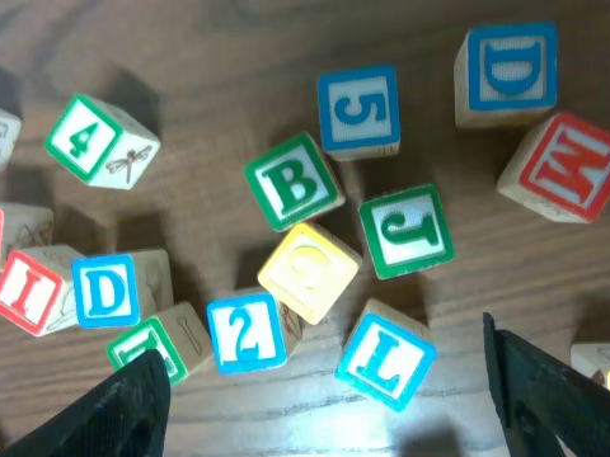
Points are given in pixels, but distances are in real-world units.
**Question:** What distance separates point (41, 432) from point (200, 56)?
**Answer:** 179 mm

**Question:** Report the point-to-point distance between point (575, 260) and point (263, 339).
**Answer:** 134 mm

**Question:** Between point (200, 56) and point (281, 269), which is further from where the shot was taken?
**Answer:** point (200, 56)

